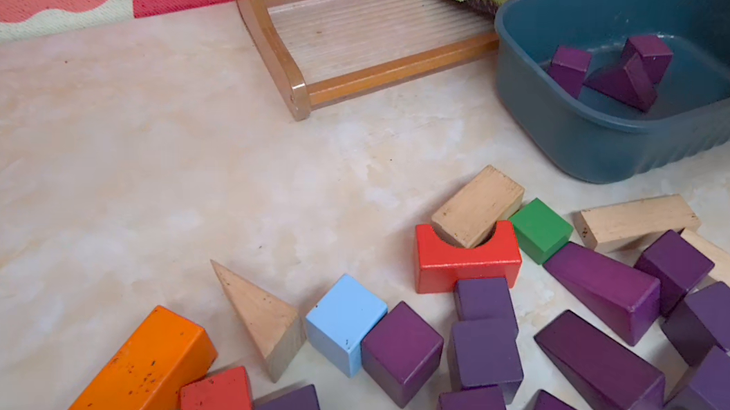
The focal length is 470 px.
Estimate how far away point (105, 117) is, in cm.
35.9
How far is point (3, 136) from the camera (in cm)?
34.0
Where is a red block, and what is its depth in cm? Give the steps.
Pixel: (447, 264)
Opposite edges: (415, 259), (520, 254)
Apparent size = √((520 − 415)² + (259 − 254)²) = 105 px
Physical size ≈ 5.9 cm
Distance = focal length × physical size / apparent size = 470 × 5.9 / 105 = 26.4 cm
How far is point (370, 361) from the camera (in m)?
0.227
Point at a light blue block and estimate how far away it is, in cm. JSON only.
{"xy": [350, 310], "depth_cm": 23.1}
